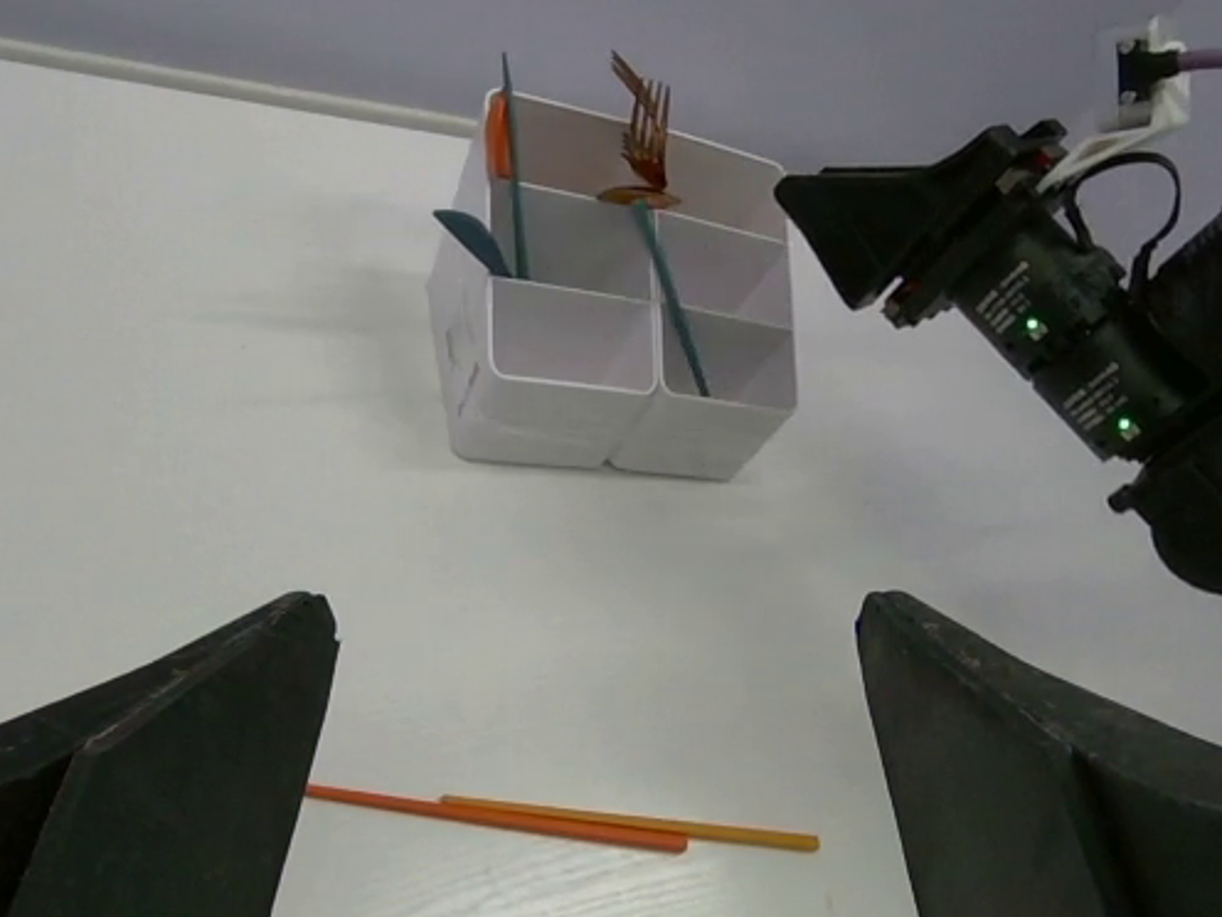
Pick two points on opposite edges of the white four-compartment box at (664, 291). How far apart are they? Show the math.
True size ≈ 20.9 cm
Edge pixels: (435, 273), (789, 301)
Size in the image = √((789 - 435)² + (301 - 273)²) = 355 px
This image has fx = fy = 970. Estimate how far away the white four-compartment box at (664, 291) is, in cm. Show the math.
Distance = focal length × true size / size in the image = 970 × 20.9 / 355 = 57.1 cm
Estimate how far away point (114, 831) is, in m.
0.088
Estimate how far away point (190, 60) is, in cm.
63.6
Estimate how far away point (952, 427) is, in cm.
75.4
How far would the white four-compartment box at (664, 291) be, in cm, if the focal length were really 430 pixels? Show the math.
Distance = focal length × true size / size in the image = 430 × 20.9 / 355 = 25.3 cm
